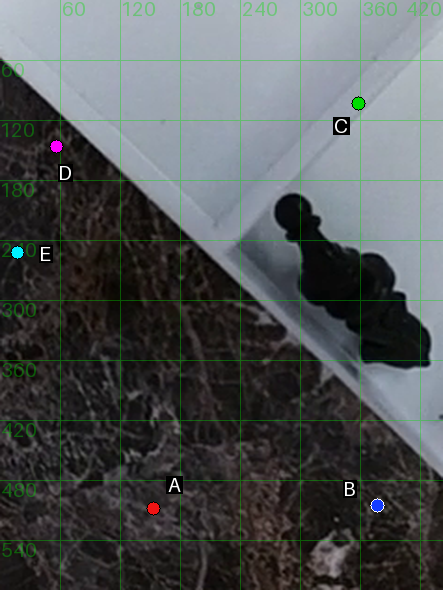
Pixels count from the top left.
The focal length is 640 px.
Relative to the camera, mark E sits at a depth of 14.8 cm.
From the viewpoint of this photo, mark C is 14.3 cm away.
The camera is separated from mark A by 16.4 cm.
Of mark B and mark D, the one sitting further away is mark B.
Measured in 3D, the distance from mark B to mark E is 11.6 cm.
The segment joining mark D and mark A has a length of 9.6 cm.
